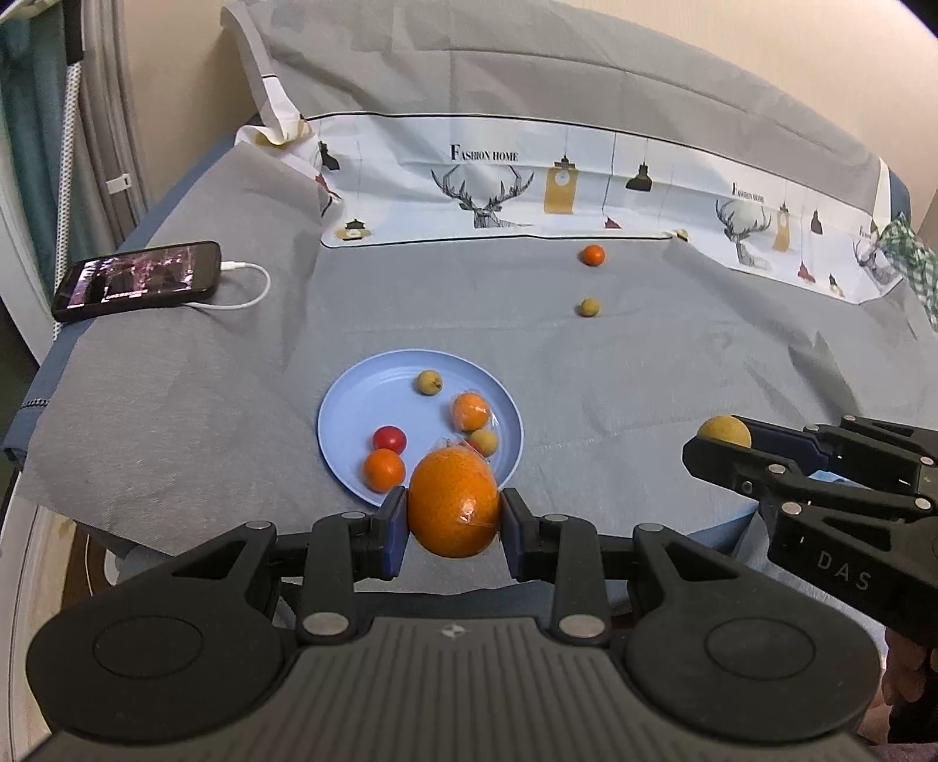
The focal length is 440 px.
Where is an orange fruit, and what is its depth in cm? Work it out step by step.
Pixel: (382, 469)
Endpoints: (364, 480), (401, 459)
Apparent span = sqrt((401 - 364)^2 + (480 - 459)^2) = 43 px
Real span ≈ 3.7 cm
Depth = focal length * real span / apparent span = 440 * 3.7 / 43 = 37.9 cm
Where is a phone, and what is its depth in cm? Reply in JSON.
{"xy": [164, 276], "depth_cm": 30.0}
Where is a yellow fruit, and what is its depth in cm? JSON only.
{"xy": [731, 429], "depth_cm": 16.5}
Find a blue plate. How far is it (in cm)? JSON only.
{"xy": [373, 395], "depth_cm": 45.2}
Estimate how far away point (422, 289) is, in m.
0.600
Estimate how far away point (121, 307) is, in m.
0.272
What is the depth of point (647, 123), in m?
0.669
